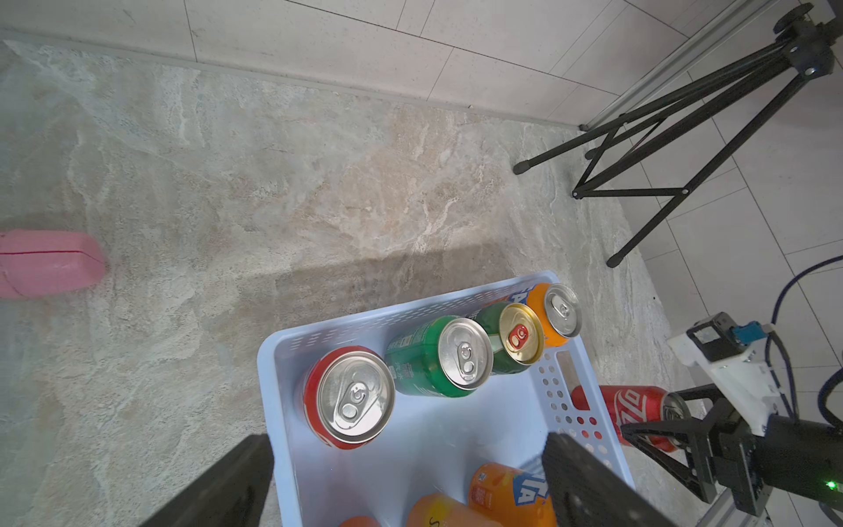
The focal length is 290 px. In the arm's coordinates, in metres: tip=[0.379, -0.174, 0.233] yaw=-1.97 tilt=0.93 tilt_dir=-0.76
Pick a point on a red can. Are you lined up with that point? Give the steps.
Red can: pixel (349, 396)
Going straight down, the gripper lands at: (338, 424)
Error right in the image ≈ 0.005 m
Error up in the image ≈ 0.015 m
Image right, in the arm's axes = (cos(yaw), sin(yaw)) = (cos(-1.97), sin(-1.97)) = (-0.389, -0.921)
Image up, in the arm's axes = (-sin(yaw), cos(yaw)) = (0.921, -0.389)
Move = error right * image right + error up * image up = 0.005 * (-0.389, -0.921) + 0.015 * (0.921, -0.389) = (0.012, -0.010) m
Goal = tip + move = (0.379, -0.174) + (0.012, -0.010) = (0.391, -0.184) m
Distance to move = sqrt(0.012^2 + (-0.010)^2) = 0.016 m
Lined up (within 0.02 m)? 0.016 < 0.02, so yes
